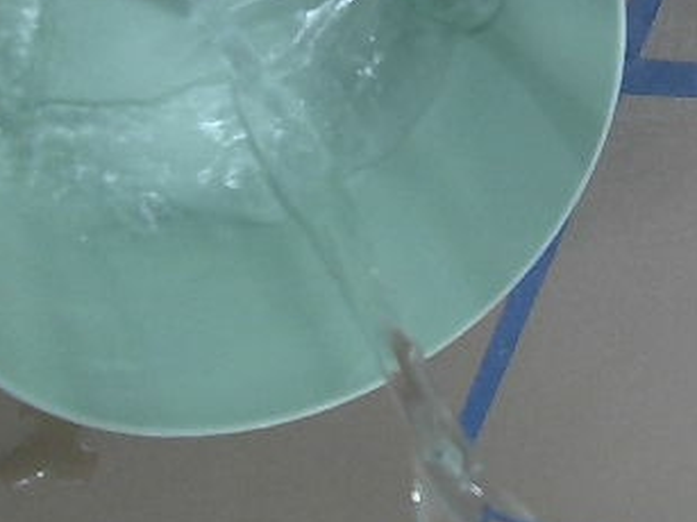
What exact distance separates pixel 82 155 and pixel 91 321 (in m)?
0.030

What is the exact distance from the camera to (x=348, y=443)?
0.288 metres

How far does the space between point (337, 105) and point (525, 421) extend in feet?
0.482

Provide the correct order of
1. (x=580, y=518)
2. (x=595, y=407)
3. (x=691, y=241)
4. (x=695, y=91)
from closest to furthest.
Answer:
1. (x=695, y=91)
2. (x=691, y=241)
3. (x=595, y=407)
4. (x=580, y=518)

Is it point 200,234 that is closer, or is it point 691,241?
point 200,234

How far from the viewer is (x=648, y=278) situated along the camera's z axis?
11.84 inches

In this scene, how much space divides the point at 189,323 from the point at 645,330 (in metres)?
0.168

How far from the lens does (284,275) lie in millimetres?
211

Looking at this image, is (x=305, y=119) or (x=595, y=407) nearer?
(x=305, y=119)

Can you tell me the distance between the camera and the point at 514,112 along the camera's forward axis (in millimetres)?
200

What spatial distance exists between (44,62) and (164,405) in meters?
0.061

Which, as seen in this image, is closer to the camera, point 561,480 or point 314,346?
point 314,346

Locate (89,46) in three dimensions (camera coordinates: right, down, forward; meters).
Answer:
(-0.043, -0.036, 0.184)

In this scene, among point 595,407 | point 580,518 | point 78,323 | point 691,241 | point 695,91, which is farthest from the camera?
point 580,518

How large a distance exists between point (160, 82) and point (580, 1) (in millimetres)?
76

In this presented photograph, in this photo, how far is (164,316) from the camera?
0.199m

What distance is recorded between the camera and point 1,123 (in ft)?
0.598

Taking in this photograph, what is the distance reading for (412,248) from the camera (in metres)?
0.211

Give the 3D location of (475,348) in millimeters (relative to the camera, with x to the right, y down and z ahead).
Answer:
(35, 24, 286)

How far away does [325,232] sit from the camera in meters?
0.216

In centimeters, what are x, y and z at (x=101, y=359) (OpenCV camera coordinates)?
(-4.1, 1.7, 18.5)

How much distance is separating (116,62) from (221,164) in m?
0.030

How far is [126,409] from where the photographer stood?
0.183 metres
